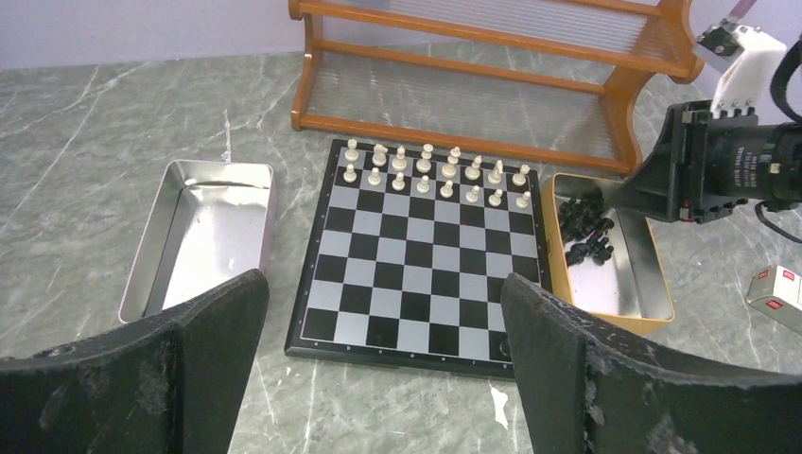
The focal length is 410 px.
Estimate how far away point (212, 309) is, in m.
0.106
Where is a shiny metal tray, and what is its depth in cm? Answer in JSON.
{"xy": [207, 236], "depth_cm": 46.3}
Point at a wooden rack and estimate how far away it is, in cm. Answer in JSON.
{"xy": [630, 35], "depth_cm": 53.4}
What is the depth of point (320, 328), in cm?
40.7
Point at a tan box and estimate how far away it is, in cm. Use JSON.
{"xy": [773, 297], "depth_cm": 48.8}
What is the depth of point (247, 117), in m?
0.565
